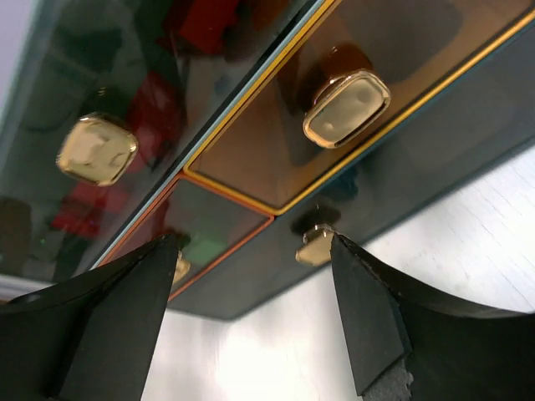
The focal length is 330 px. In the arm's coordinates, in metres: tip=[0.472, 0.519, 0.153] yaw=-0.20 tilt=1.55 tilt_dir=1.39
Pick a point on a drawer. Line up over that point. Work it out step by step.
Drawer: at (419, 45)
Where the gripper would land: (397, 309)
Error right in the picture ~ 0.092 m
Error up in the picture ~ 0.059 m
Picture right, in the arm's axes = (cos(yaw), sin(yaw)) = (cos(-0.20), sin(-0.20)) = (0.980, -0.199)
Picture up, in the arm's axes = (-sin(yaw), cos(yaw)) = (0.199, 0.980)
Move = error right * picture right + error up * picture up = 0.092 * (0.980, -0.199) + 0.059 * (0.199, 0.980) = (0.102, 0.040) m
Target = tip + move = (0.472, 0.519) + (0.102, 0.040) = (0.574, 0.559) m
Distance to move = sqrt(0.102**2 + 0.040**2) = 0.110 m
Lined up to begin with (within 0.02 m)? 0.110 >= 0.02, so no
